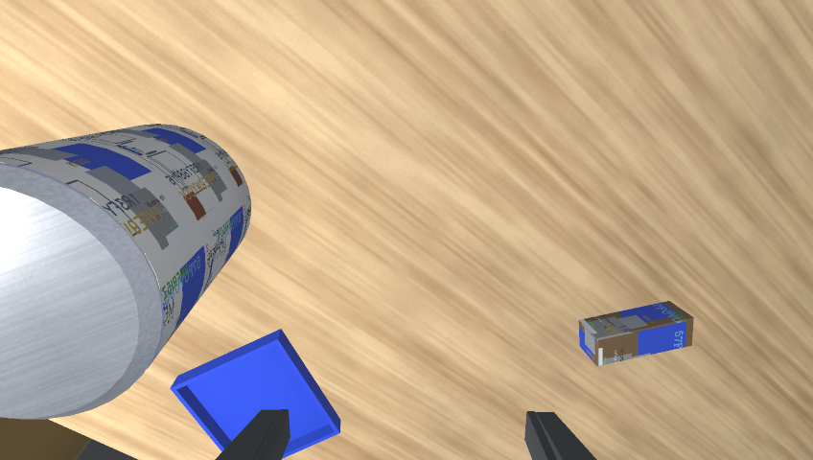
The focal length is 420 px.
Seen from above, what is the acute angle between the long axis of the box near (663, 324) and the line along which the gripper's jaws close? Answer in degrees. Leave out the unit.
10

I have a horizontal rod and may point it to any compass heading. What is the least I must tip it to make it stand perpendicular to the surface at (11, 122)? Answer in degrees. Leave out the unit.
90

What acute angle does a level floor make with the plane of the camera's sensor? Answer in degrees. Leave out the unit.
20

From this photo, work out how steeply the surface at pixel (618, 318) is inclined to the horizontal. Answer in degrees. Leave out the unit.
90

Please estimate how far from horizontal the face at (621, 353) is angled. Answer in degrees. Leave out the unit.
0

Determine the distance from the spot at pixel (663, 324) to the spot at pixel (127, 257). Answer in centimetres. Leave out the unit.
25.9

